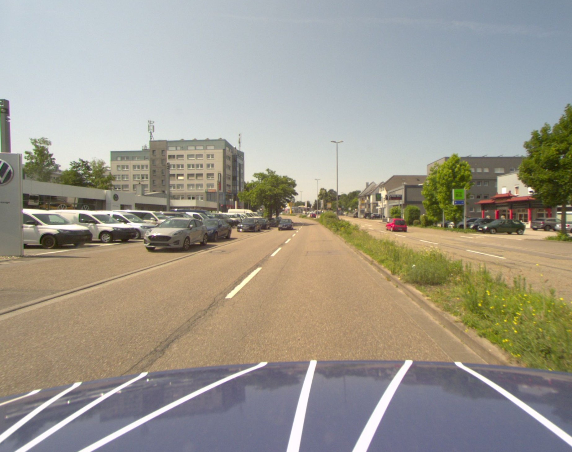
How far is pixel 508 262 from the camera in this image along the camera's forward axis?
32.3ft

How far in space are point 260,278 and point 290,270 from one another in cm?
127

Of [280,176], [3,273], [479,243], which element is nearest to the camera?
[3,273]

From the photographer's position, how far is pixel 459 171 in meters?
26.0

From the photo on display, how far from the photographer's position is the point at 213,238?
18080mm

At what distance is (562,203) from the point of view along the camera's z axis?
13870mm

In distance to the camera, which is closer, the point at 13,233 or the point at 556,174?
the point at 13,233

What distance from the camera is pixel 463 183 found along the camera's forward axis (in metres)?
26.1

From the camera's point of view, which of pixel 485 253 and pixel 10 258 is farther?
pixel 485 253

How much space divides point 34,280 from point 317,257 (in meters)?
8.59

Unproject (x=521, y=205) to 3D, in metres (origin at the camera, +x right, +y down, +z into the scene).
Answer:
(34.73, -3.04, 38.07)

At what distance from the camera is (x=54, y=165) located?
7061 cm

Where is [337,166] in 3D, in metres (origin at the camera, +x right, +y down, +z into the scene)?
(6.21, -6.97, 32.29)

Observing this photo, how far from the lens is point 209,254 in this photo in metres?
13.9

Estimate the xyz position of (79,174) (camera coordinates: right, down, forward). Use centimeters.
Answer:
(-5372, -1364, 8034)

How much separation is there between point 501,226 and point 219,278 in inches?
1019

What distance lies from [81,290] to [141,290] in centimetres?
141

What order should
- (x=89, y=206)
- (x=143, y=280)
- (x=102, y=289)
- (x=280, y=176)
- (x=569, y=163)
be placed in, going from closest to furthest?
1. (x=102, y=289)
2. (x=143, y=280)
3. (x=569, y=163)
4. (x=89, y=206)
5. (x=280, y=176)

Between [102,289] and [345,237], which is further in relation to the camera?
[345,237]

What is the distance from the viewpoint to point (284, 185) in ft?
152

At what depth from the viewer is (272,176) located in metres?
48.5

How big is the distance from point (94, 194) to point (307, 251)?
2963cm

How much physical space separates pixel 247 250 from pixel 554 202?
17.2 m
